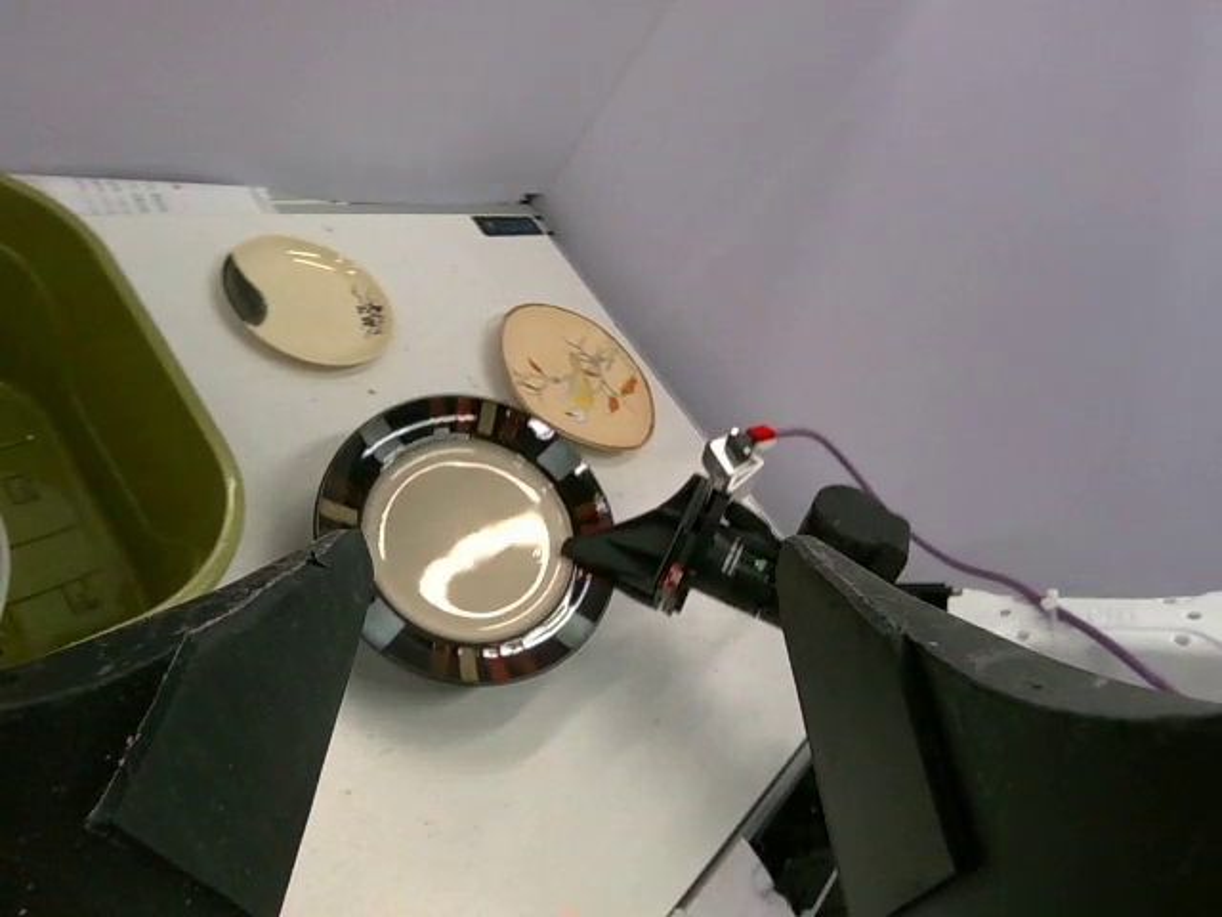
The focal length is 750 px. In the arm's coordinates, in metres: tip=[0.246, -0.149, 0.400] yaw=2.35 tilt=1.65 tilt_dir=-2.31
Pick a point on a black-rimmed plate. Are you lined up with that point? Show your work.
Black-rimmed plate: at (464, 491)
Going straight down, the gripper lands: below the picture
Offset right in the picture ≈ 0.080 m
Offset up in the picture ≈ 0.288 m
Picture right, in the arm's axes = (cos(yaw), sin(yaw)) = (cos(2.35), sin(2.35)) = (-0.703, 0.711)
Picture up, in the arm's axes = (-sin(yaw), cos(yaw)) = (-0.711, -0.703)
Move = offset right * picture right + offset up * picture up = 0.080 * (-0.703, 0.711) + 0.288 * (-0.711, -0.703) = (-0.261, -0.146) m
Goal = tip + move = (0.246, -0.149) + (-0.261, -0.146) = (-0.015, -0.295) m
Length of the move = sqrt((-0.261)^2 + (-0.146)^2) = 0.299 m
Lined up (within 0.02 m)? 0.299 >= 0.02, so no
